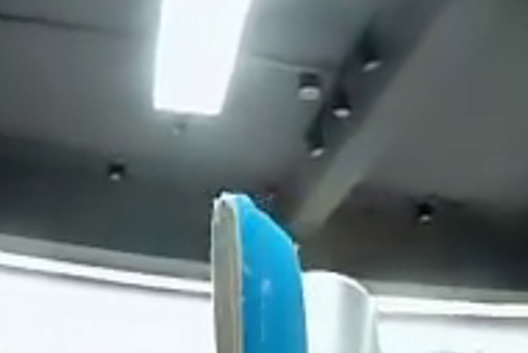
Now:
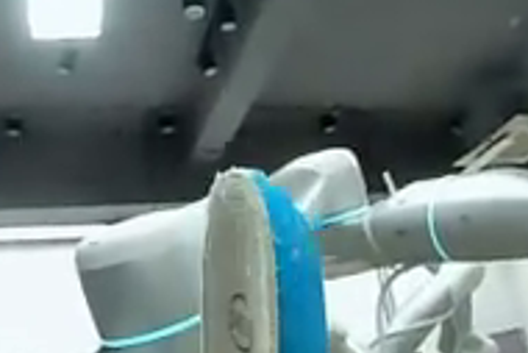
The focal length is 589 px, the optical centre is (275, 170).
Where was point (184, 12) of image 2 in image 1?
[300, 92]
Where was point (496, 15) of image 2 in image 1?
out of view
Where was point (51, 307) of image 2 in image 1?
[127, 348]
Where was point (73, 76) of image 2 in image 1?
[184, 135]
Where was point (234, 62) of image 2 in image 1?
[343, 146]
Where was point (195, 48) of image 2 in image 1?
[306, 127]
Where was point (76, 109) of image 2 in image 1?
[181, 166]
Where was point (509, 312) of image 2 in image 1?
out of view
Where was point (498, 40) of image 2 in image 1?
out of view
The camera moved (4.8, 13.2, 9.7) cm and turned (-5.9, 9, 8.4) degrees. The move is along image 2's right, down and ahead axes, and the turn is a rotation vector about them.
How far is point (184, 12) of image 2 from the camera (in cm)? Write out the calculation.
Match in image 1: (300, 92)
Lens distortion: too large to triangulate
Depth by eye: about 358.5 cm
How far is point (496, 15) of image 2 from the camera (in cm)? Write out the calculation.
Match in image 1: out of view, so can't triangulate
Depth by eye: about 419.0 cm
